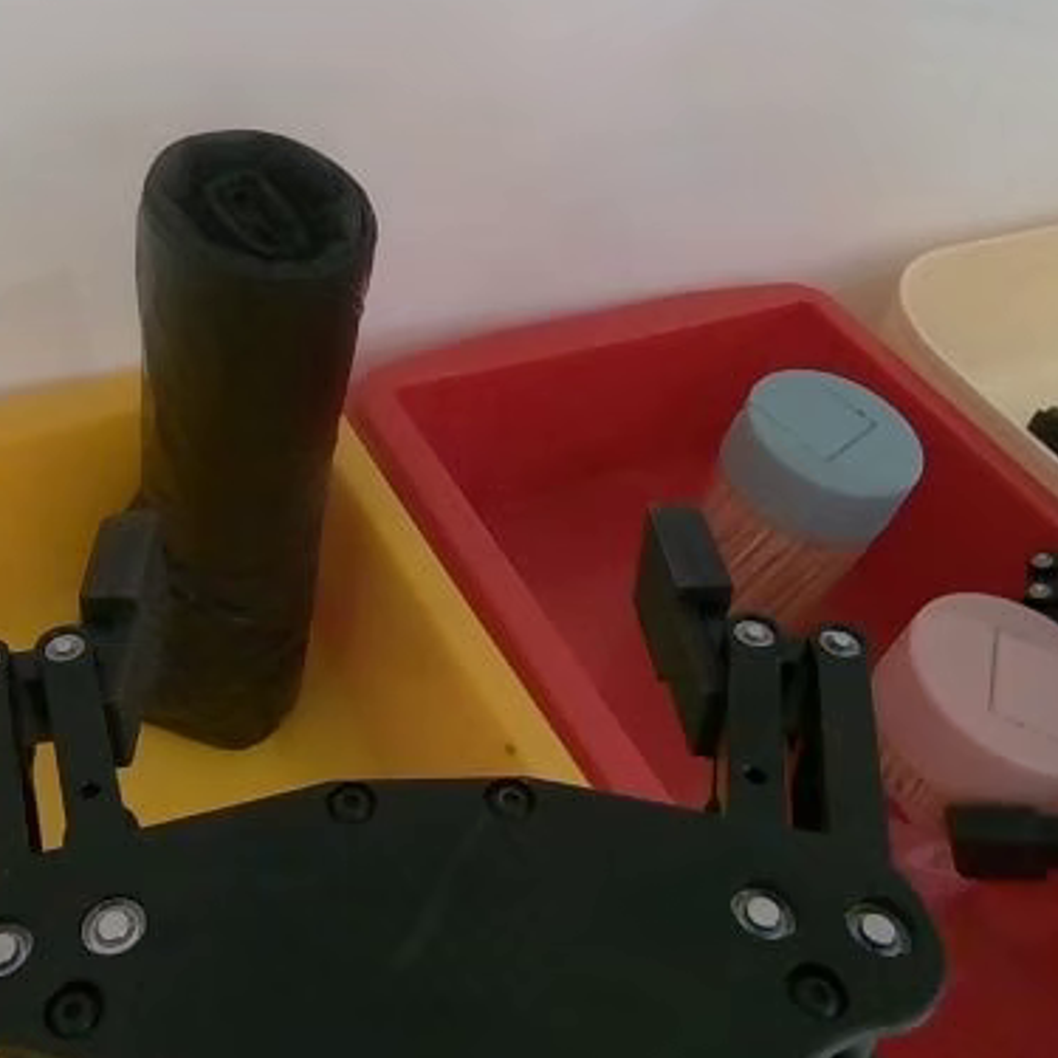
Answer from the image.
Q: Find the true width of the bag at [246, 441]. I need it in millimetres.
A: I'd put it at 41 mm.
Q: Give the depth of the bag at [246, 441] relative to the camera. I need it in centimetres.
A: That's 22.2 cm.
